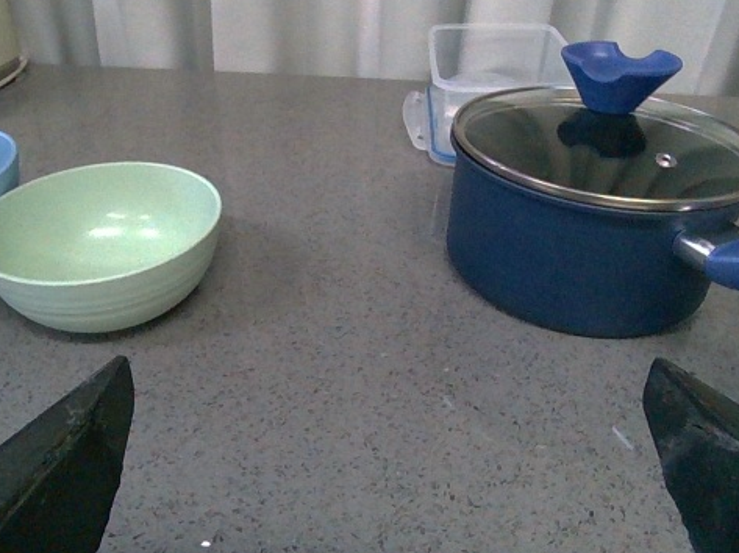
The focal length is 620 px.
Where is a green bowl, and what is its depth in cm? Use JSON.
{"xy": [97, 249], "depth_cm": 40.4}
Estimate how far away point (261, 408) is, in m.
0.303
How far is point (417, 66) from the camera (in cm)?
75.2
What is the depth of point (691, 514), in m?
0.088
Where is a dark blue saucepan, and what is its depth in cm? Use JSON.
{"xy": [594, 210], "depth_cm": 30.2}
